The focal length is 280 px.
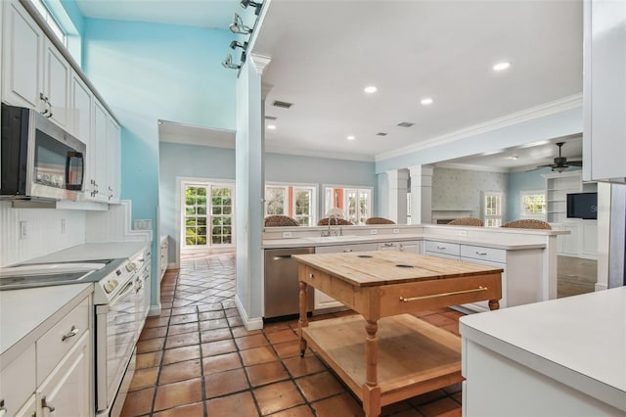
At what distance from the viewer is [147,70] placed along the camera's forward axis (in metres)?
3.36

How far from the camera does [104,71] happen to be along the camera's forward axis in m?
3.22

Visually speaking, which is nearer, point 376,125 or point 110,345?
point 110,345

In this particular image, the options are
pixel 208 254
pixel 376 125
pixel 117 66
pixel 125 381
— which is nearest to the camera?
pixel 125 381

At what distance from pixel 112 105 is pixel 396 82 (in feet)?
10.8

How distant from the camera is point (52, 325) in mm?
1012

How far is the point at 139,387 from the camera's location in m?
1.93

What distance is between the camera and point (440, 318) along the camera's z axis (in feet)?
10.3

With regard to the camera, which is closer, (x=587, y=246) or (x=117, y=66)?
(x=117, y=66)

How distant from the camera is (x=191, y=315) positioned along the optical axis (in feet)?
10.6

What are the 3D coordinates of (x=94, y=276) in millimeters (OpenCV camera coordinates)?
(-1153, 359, 1493)

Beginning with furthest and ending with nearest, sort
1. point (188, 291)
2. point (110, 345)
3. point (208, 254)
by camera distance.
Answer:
point (208, 254) > point (188, 291) > point (110, 345)

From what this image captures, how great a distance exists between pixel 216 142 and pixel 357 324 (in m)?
5.44

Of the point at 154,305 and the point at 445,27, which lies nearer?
the point at 445,27

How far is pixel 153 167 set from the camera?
331 centimetres

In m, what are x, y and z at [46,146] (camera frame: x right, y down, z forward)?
(-1.37, -0.32, 1.46)

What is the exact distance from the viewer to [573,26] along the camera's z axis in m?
2.34

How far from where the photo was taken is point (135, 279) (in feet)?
7.02

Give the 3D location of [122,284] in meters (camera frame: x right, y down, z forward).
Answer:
(-1.16, 0.46, 1.72)

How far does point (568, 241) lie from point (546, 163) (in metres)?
2.20

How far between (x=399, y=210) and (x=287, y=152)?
10.5ft

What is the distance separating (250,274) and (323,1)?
2457 millimetres

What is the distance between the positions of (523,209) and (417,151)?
539cm
